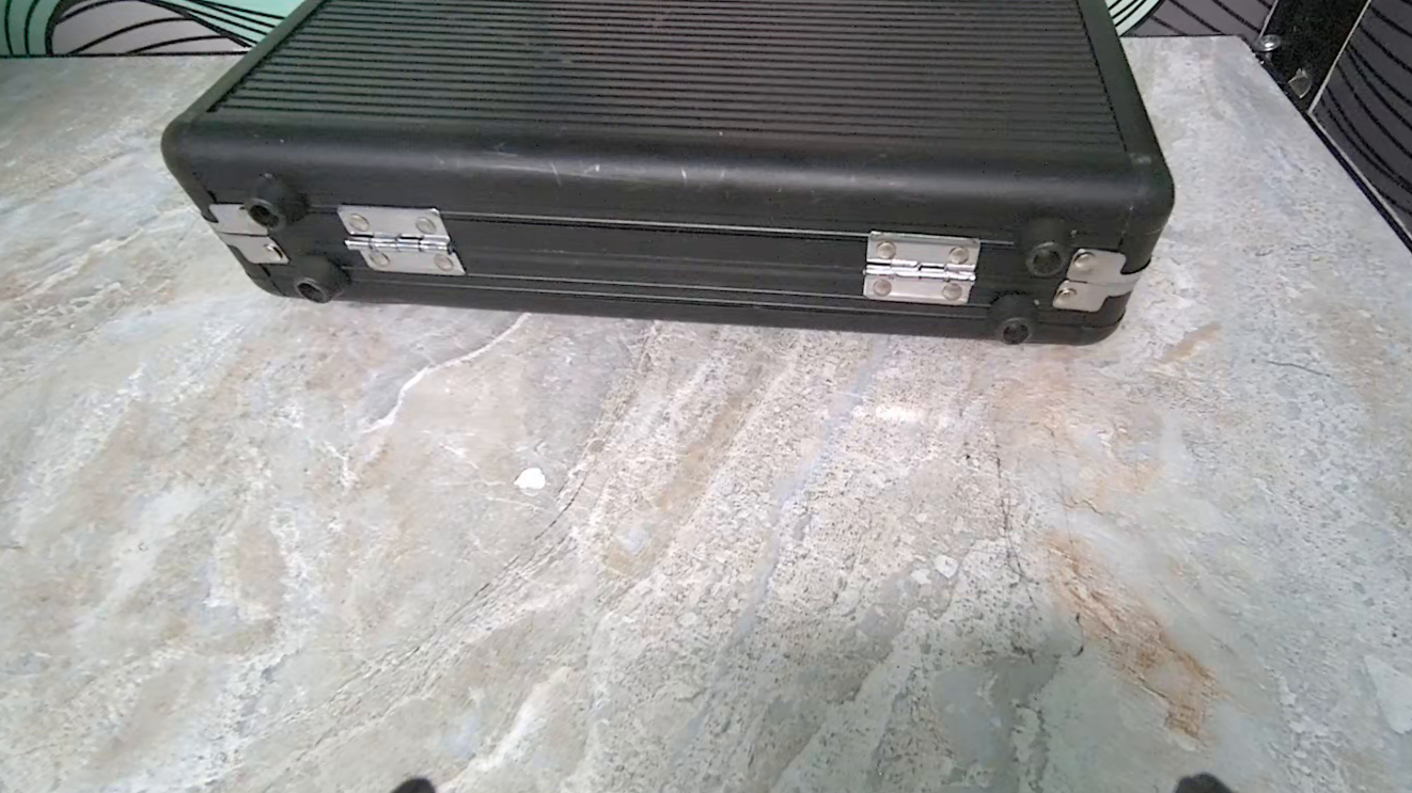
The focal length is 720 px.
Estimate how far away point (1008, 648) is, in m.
0.19
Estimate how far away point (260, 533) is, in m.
0.20
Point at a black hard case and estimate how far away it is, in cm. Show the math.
Location: (677, 86)
Opposite edges: (229, 71), (1151, 126)
Size in pixels = √((1151 − 229)² + (126 − 71)²) = 924 px
True size ≈ 29.0 cm
Depth = focal length × true size ÷ size in pixels = 720 × 29.0 ÷ 924 = 22.6 cm
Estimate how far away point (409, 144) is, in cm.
21.0
